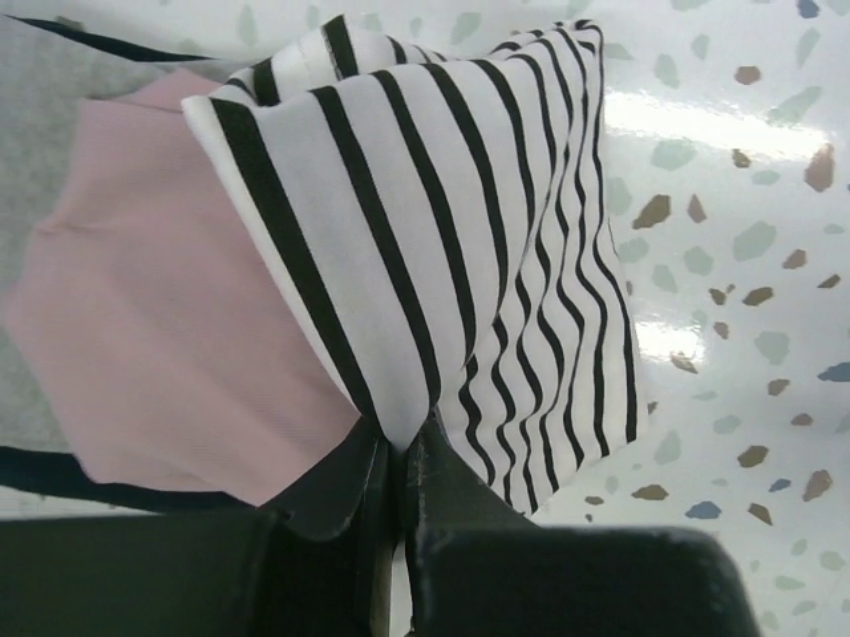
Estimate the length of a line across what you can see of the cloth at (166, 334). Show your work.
True size ≈ 18.1 cm
Edge pixels: (78, 127), (235, 495)
Size in pixels = √((235 - 78)² + (495 - 127)²) = 400 px
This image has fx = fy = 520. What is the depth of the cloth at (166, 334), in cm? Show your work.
Distance = focal length × true size / size in pixels = 520 × 18.1 / 400 = 23.5 cm
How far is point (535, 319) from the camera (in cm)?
23.0
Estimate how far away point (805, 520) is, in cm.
28.6
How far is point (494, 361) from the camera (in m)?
0.22
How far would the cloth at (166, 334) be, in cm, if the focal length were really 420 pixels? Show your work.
Distance = focal length × true size / size in pixels = 420 × 18.1 / 400 = 19.0 cm
